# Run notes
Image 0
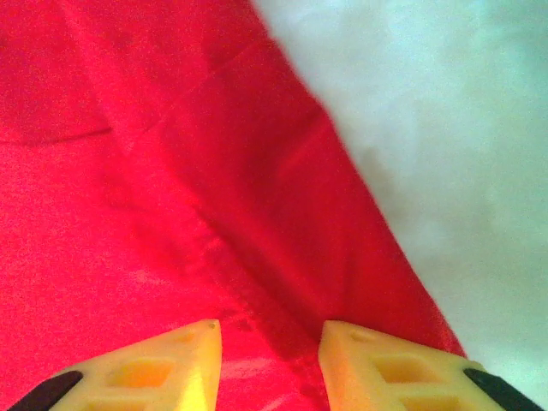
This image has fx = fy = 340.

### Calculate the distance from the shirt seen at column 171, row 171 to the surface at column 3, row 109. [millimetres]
63

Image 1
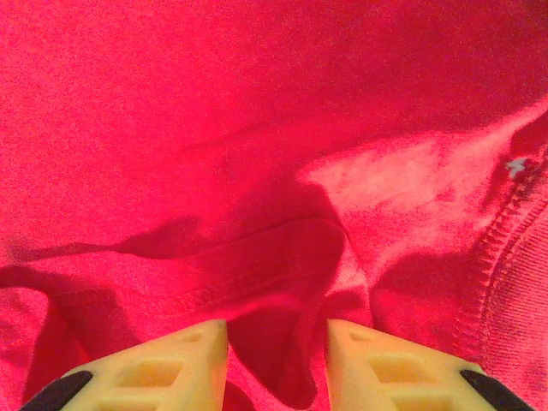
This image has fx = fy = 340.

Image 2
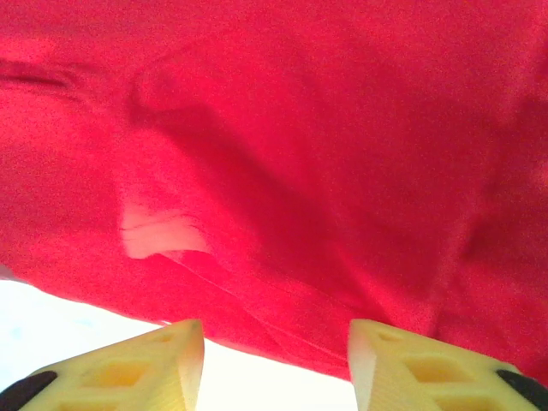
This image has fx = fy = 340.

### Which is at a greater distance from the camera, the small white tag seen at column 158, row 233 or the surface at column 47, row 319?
surface at column 47, row 319

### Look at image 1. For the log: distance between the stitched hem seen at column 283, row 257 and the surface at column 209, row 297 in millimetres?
28

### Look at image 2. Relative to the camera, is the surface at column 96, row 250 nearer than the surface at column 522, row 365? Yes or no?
No.

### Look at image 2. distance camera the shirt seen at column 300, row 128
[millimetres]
164

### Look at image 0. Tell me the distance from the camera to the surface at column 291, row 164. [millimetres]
92

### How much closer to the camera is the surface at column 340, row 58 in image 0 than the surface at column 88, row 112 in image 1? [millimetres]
26

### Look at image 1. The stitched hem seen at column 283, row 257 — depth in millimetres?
107

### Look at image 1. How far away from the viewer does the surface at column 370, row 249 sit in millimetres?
102

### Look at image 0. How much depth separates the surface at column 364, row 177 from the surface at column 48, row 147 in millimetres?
20

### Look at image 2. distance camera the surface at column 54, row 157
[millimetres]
204

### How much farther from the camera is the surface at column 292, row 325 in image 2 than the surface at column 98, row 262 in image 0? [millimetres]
52

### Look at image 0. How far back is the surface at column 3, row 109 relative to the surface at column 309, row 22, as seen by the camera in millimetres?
21

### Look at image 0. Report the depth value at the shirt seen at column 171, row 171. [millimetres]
99

